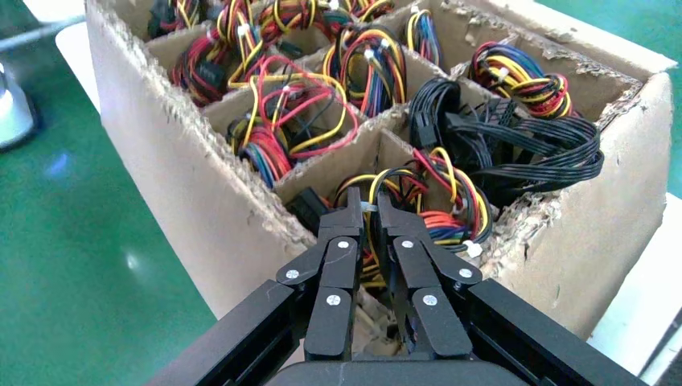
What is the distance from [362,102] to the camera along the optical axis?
0.249m

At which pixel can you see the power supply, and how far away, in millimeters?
(419, 197), 206 millimeters

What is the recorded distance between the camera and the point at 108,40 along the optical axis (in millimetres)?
280

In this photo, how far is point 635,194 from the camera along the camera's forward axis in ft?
0.737

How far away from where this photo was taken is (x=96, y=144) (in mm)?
1375

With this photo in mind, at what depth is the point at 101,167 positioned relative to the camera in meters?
1.307

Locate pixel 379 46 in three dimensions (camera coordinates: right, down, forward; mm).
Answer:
(23, -97, 226)

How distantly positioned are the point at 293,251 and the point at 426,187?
0.288 ft

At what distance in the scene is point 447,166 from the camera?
18.4 centimetres

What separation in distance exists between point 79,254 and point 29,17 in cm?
166.6

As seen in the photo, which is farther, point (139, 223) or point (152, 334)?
point (139, 223)

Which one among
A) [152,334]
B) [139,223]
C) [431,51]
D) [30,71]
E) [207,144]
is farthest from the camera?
[30,71]

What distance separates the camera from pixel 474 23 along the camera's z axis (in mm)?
303

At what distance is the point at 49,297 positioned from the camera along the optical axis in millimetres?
1020

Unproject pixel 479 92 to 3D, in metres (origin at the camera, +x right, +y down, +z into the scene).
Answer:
(0.093, -0.072, 0.240)

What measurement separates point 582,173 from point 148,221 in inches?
50.17

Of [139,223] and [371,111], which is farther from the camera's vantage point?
[139,223]

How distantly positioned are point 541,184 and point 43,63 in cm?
224.6
